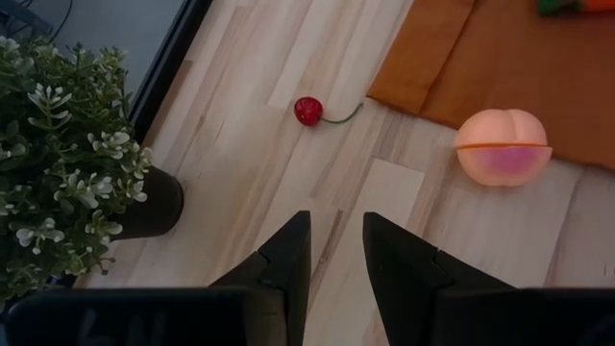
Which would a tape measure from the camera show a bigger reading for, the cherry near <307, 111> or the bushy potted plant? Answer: the cherry
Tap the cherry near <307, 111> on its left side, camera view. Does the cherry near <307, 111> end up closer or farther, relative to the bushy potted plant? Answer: farther
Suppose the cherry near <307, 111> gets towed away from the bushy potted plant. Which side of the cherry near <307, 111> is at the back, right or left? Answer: left
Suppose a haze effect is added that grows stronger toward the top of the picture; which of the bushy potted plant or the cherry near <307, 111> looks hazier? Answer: the cherry
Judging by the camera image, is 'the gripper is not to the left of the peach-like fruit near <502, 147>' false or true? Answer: false
